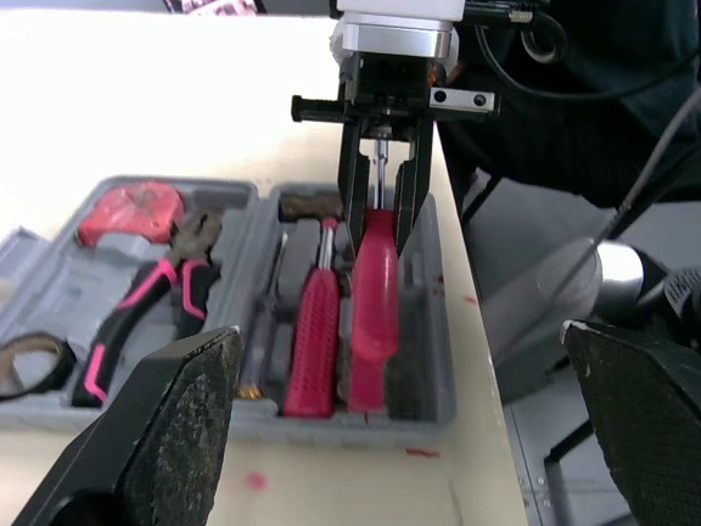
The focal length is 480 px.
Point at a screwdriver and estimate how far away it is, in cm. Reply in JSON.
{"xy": [308, 398], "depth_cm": 22.6}
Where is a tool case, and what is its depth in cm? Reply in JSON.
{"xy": [71, 285], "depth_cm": 28.7}
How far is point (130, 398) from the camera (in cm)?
6.6
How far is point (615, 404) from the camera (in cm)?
8.4
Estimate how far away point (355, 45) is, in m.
0.17
